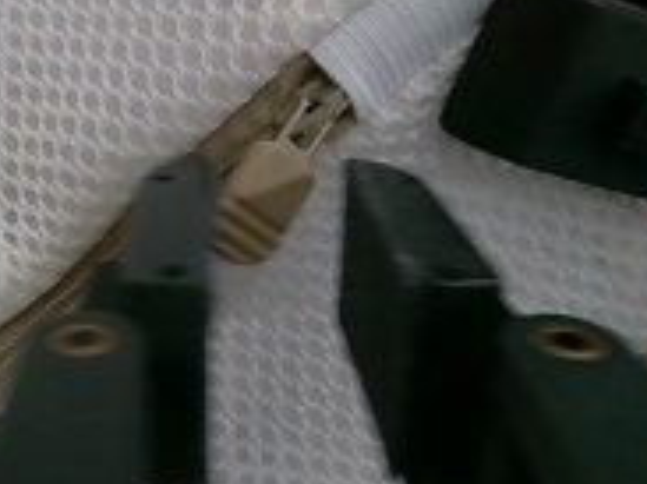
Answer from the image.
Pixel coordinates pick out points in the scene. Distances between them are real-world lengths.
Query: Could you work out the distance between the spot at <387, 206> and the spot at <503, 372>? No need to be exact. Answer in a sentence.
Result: Measured in 3D, the distance from the spot at <387, 206> to the spot at <503, 372> is 1 inch.
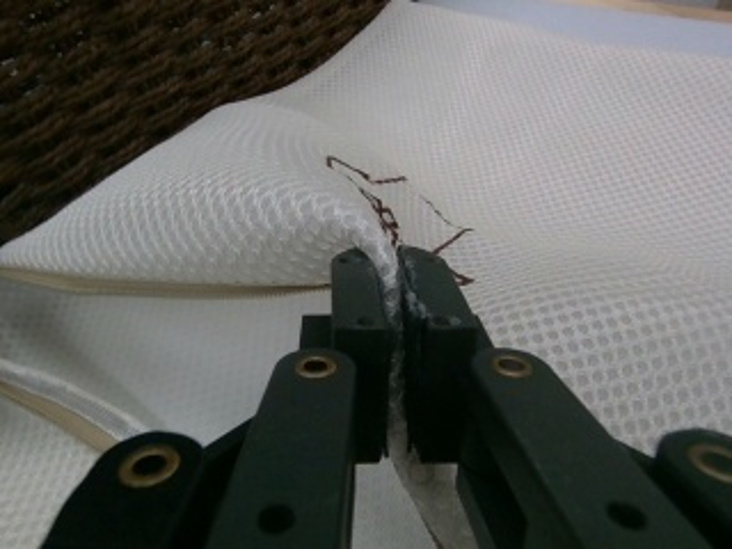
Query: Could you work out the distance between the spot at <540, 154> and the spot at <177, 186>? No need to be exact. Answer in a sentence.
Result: Measured in 3D, the distance from the spot at <540, 154> to the spot at <177, 186> is 7 inches.
